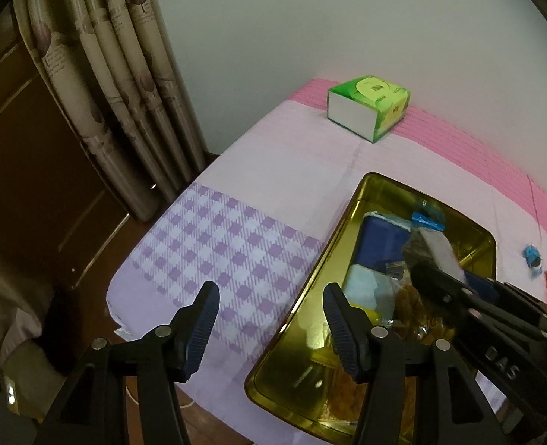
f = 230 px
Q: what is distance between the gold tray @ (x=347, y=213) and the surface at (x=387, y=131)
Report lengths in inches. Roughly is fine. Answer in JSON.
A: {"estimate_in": 9}
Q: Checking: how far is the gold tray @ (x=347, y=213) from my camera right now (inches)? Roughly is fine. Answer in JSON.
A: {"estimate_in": 8}
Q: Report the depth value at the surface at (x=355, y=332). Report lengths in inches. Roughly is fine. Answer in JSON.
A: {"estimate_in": 3}
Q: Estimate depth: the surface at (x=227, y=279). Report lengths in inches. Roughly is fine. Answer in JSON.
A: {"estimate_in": 9}
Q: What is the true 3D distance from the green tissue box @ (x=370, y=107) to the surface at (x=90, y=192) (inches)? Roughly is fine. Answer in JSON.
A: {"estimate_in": 40}
